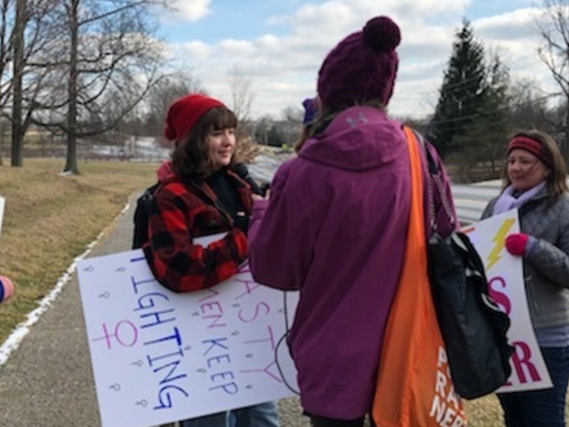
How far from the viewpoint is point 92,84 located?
3560 cm

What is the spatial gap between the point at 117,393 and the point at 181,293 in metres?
0.50

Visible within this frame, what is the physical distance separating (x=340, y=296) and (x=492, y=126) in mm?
54664

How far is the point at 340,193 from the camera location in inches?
80.4

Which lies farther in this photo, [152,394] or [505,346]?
[152,394]

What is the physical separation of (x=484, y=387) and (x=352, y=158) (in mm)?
781

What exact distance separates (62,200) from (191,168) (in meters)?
17.1

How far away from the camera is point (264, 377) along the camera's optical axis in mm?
2970

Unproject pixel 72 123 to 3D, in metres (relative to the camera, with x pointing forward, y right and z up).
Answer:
(37.42, -10.93, 4.63)

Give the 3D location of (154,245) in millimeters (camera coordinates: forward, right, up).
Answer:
(2768, -498, -122)

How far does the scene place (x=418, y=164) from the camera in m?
2.14

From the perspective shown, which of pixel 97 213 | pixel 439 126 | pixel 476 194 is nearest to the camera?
pixel 97 213

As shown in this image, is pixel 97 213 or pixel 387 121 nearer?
pixel 387 121

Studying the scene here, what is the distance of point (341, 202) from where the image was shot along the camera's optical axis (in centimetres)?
204

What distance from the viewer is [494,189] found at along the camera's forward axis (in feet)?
124

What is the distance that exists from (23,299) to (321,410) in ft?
21.8

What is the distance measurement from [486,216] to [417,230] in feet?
5.04

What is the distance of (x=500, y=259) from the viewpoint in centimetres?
311

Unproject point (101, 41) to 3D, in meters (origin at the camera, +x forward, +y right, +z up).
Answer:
(34.70, -8.74, 8.21)

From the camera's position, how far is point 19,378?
5413 mm

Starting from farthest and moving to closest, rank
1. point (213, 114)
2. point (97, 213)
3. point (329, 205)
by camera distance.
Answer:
1. point (97, 213)
2. point (213, 114)
3. point (329, 205)

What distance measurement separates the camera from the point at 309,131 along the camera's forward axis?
2478 millimetres

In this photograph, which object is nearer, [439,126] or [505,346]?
[505,346]
